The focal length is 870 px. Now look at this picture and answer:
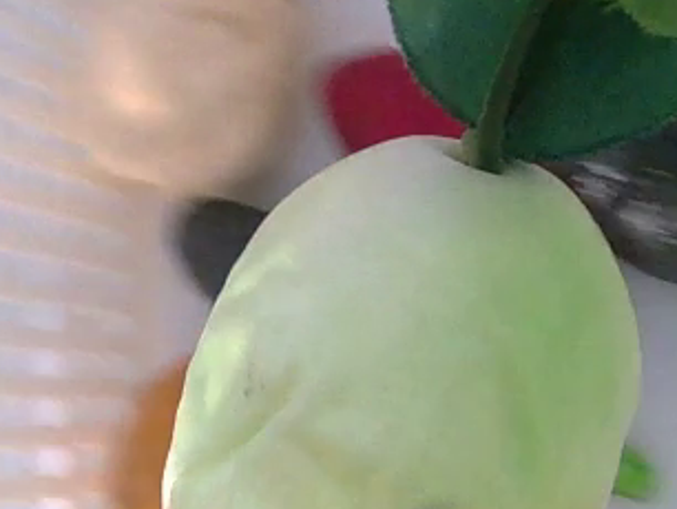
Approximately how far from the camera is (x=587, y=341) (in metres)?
0.080

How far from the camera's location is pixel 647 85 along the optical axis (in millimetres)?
74

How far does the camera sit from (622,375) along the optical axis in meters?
0.084

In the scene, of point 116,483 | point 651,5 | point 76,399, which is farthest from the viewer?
point 76,399

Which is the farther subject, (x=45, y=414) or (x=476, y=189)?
(x=45, y=414)

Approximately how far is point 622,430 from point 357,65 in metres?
0.188

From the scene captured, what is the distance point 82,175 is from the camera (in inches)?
11.80

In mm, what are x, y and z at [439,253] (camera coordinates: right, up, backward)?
(9, 0, -76)

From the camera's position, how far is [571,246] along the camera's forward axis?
0.266ft

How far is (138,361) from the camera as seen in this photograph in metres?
0.301

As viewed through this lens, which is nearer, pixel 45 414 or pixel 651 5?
pixel 651 5

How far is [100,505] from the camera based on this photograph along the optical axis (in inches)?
10.80

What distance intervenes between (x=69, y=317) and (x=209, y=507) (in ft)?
0.705

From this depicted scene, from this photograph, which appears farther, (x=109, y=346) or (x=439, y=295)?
(x=109, y=346)

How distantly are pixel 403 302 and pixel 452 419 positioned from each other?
0.035ft

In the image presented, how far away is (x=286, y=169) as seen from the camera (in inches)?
11.44

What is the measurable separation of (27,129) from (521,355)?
23.9 centimetres

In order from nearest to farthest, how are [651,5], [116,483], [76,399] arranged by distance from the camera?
[651,5]
[116,483]
[76,399]

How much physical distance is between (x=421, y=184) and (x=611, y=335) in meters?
0.023

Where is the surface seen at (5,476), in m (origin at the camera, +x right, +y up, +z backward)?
(-0.094, -0.063, -0.246)

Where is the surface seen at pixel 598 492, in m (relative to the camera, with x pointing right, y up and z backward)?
(0.025, -0.022, -0.081)

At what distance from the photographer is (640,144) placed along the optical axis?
0.203m

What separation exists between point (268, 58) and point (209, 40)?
0.022 m
